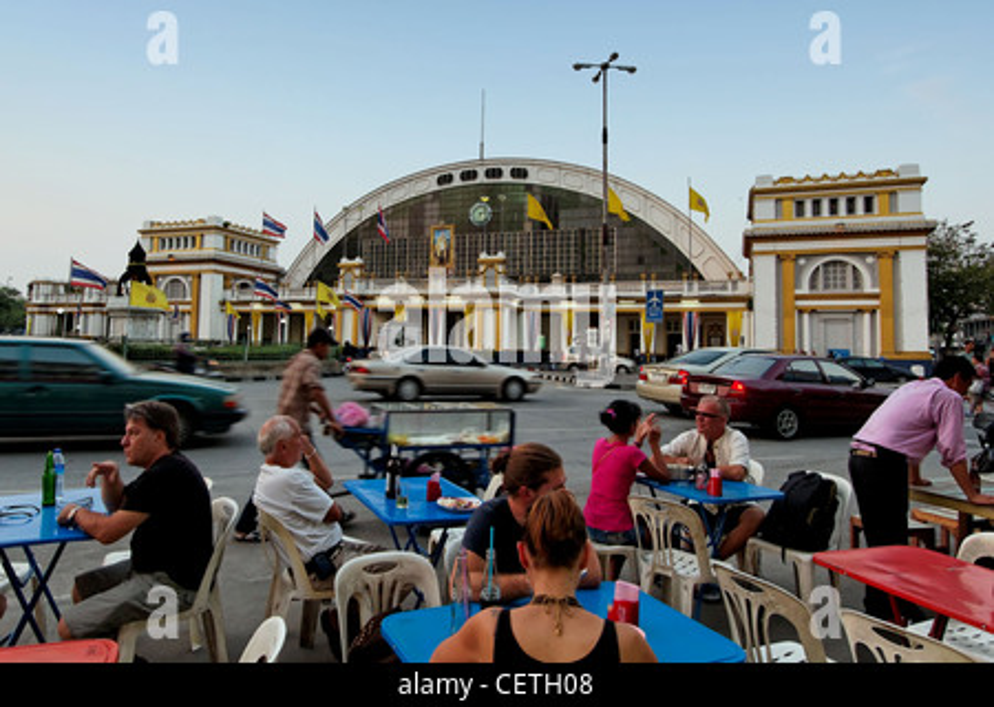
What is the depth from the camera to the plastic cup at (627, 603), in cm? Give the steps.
Opposite edges: (626, 581), (625, 623)
Actual span across the line of sight ≈ 15.6 cm
Apparent span = √((626 − 625)² + (623 − 581)²) = 42 px
Focal length ≈ 630 px
Distance = focal length × actual span ÷ apparent span = 630 × 15.6 ÷ 42 = 234.0 cm
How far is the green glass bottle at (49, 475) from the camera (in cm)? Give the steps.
Opposite edges: (49, 450), (49, 507)
Actual span across the line of sight ≈ 33.4 cm
Apparent span = 507 − 450 = 57 px
Distance = focal length × actual span ÷ apparent span = 630 × 33.4 ÷ 57 = 369.2 cm
